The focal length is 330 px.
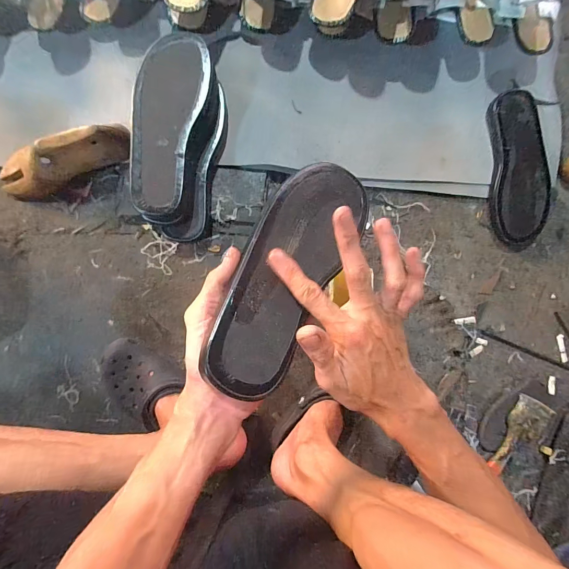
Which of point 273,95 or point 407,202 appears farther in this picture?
point 407,202

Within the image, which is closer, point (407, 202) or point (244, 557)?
point (244, 557)

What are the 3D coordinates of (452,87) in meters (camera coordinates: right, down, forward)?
(0.304, -0.354, 0.589)

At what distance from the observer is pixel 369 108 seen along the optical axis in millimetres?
568

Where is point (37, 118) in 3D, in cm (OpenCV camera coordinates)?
(-40.8, -27.4, 54.0)

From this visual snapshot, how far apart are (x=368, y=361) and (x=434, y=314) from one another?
0.34 meters

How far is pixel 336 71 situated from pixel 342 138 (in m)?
0.11

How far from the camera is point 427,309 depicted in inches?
22.26

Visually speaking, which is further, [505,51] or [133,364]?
[505,51]

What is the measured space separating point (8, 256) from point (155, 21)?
45.4cm

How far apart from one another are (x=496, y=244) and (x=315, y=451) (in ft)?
1.58

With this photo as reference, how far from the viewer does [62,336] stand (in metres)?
0.54

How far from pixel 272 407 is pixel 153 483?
0.32m

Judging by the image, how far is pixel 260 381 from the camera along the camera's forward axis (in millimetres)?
264

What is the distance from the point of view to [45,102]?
0.54 m

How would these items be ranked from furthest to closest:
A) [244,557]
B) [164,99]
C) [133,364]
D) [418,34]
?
[418,34] > [133,364] > [164,99] > [244,557]

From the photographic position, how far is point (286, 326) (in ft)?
0.93

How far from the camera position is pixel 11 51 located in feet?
1.73

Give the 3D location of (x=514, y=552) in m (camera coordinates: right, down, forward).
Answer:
(0.145, 0.169, 0.206)

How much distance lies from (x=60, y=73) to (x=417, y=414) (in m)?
0.71

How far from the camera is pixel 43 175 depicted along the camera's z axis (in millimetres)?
494

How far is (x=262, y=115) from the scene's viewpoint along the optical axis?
52.0cm

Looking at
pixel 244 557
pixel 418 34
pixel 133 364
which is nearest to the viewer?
pixel 244 557
